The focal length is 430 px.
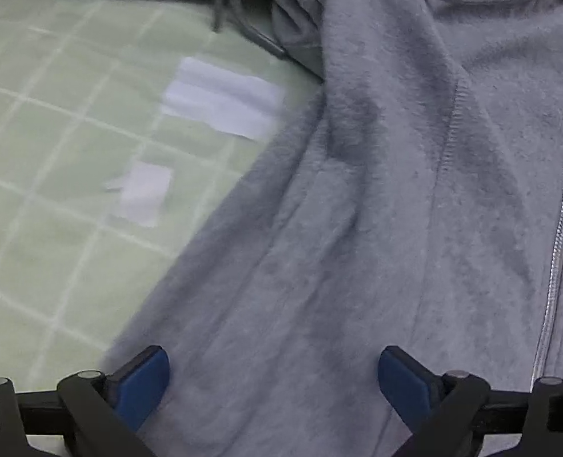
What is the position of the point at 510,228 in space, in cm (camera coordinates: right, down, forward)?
(11.0, -0.1, 19.1)

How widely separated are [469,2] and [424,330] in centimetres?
18.8

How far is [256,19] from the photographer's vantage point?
0.848 feet

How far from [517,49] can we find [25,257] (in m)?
0.29

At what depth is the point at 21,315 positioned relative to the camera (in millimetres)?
175

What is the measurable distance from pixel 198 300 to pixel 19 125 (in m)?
0.15

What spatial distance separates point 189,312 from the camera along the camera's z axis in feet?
0.55

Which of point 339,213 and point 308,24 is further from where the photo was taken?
point 308,24

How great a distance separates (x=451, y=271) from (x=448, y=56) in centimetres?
11.0

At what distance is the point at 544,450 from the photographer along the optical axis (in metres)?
0.06

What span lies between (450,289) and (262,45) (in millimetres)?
174

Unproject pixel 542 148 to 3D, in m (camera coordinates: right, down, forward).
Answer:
(0.144, -0.046, 0.210)

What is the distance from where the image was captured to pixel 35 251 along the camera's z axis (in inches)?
7.36

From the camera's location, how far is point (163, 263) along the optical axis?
19.6 centimetres

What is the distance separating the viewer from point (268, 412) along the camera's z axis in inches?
6.11

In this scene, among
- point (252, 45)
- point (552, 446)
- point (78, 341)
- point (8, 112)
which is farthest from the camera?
point (252, 45)

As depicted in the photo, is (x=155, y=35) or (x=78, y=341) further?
(x=155, y=35)

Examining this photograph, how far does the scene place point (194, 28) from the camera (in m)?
0.25

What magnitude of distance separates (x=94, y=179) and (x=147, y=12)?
12.3cm

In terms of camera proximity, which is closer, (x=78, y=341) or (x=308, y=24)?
(x=78, y=341)

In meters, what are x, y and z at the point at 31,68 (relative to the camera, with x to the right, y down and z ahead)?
(-0.149, -0.099, 0.222)

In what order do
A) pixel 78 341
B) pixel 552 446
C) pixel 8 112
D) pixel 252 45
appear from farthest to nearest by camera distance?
pixel 252 45 → pixel 8 112 → pixel 78 341 → pixel 552 446

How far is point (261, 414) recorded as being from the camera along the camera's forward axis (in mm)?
155
